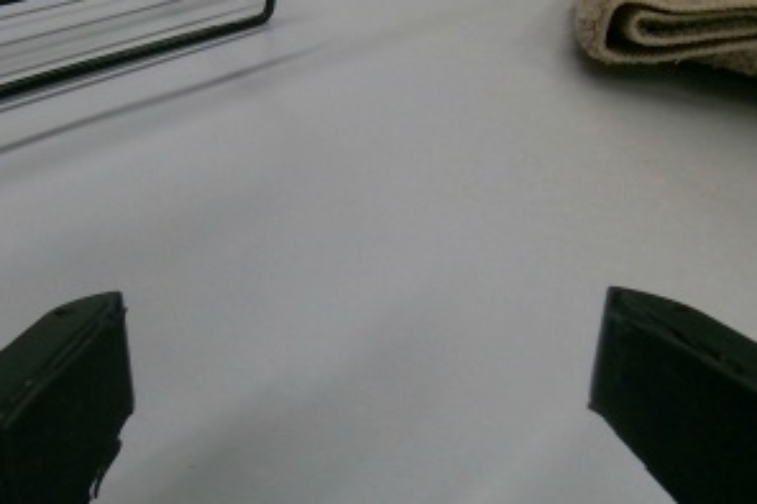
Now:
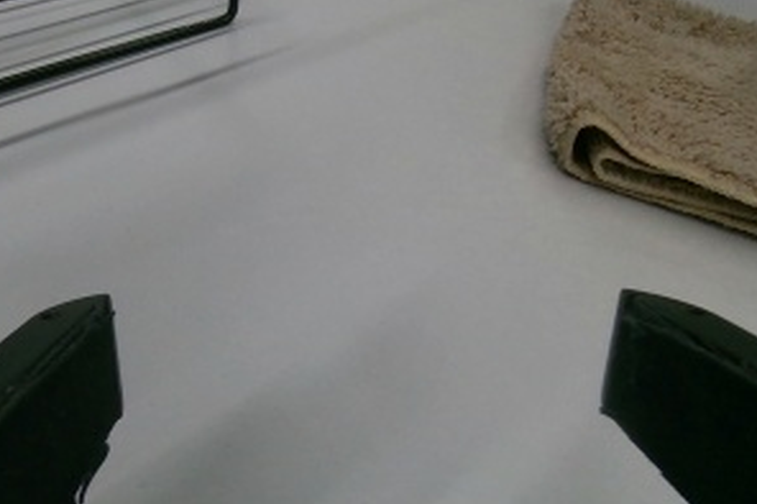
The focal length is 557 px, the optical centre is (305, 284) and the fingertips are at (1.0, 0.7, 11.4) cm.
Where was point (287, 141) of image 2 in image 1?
[325, 136]
